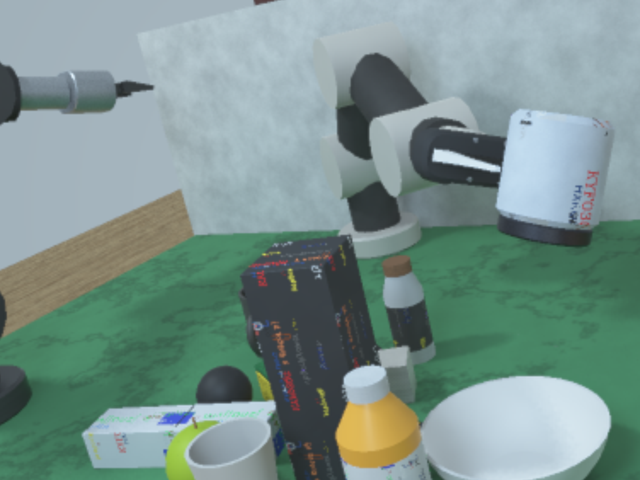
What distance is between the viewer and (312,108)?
1.329m

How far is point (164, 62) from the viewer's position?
58.08 inches

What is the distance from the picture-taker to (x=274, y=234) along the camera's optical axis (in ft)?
4.777

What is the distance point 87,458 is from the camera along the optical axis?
2.671 ft

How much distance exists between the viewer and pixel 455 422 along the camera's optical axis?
652mm

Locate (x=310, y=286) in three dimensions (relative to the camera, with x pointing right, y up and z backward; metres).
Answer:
(-0.006, -0.035, -0.604)

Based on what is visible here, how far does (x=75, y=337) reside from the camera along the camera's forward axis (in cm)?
117.0

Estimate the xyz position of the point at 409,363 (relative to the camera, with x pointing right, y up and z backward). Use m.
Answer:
(0.088, -0.119, -0.770)

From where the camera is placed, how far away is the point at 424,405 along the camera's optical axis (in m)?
0.750

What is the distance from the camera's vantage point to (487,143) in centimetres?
78.2

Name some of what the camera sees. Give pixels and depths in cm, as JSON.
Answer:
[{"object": "box", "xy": [310, 344], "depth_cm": 62.2}, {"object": "bottle", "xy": [407, 308], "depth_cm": 81.5}, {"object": "jar", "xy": [554, 177], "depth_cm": 62.1}]

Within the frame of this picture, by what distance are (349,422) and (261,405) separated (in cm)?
21.5
